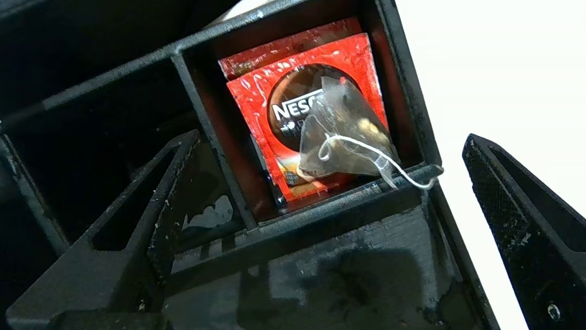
Find the distance between the red packet @ <288, 102> and the camera. [cm] Number only.
=> 16.1
Find the distance between the tea bag @ <345, 135> and the camera. [cm] Number only.
=> 15.3
Find the distance between pixel <303, 36> and the camera. [cm] Number only.
=> 15.2
Find the distance between the black organiser @ <304, 217> and the camera. [cm] Number only.
=> 14.6
Find the distance between pixel <415, 214> and the camera. [cm] Number only.
=> 19.9
Find the distance between pixel <371, 223> and the camera. [cm] Number only.
=> 20.1
